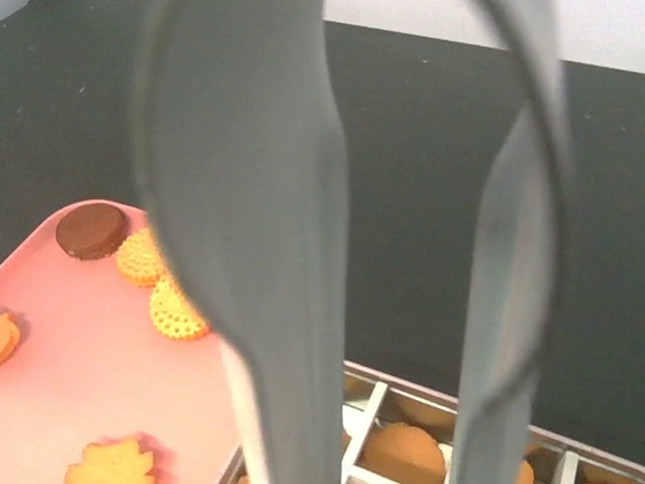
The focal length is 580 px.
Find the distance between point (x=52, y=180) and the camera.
In this image, the depth of point (x=52, y=180) is roughly 47.2 cm.
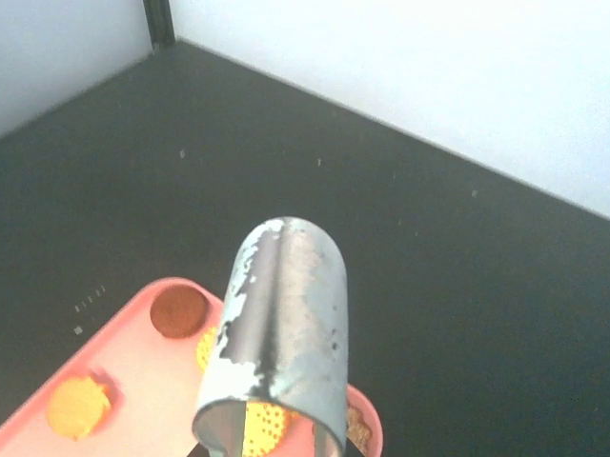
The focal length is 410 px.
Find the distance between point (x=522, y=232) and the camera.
In this image, the depth of point (x=522, y=232) is roughly 43.2 cm.
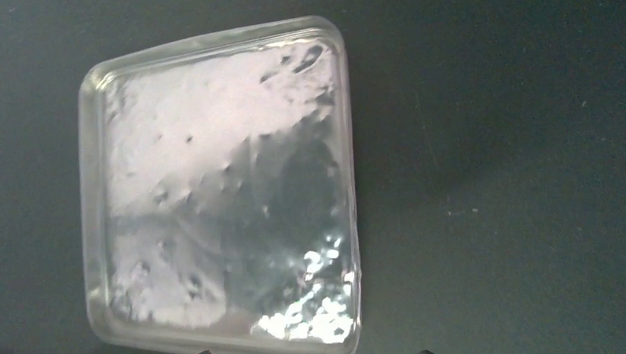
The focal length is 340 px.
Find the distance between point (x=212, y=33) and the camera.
In this image, the depth of point (x=212, y=33) is roughly 21.0 cm.
